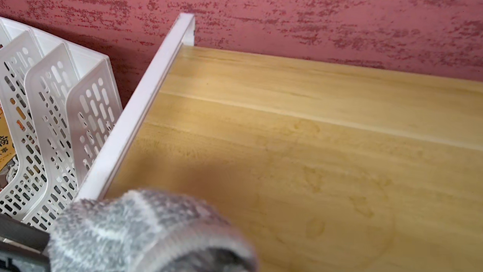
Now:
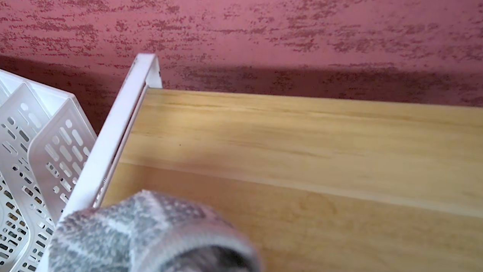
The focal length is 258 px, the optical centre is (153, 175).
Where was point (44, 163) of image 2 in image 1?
[76, 111]
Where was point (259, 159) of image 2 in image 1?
[267, 97]
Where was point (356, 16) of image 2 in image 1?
[354, 17]
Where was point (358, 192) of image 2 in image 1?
[336, 120]
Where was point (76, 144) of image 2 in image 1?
[103, 102]
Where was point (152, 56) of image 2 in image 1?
[192, 15]
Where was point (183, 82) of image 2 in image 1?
hidden
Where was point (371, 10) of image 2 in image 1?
[367, 13]
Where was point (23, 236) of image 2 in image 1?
[36, 192]
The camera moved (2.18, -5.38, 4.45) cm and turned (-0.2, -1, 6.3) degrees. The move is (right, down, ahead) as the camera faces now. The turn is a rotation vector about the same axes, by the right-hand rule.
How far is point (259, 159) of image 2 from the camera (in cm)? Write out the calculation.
Match in image 1: (267, 97)
Lens distortion: small, but non-square pixels can throw off triangulation
Estimated depth: about 13.7 cm
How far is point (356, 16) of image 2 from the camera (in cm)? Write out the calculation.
Match in image 1: (354, 17)
Lens distortion: small, but non-square pixels can throw off triangulation
Estimated depth: about 24.9 cm
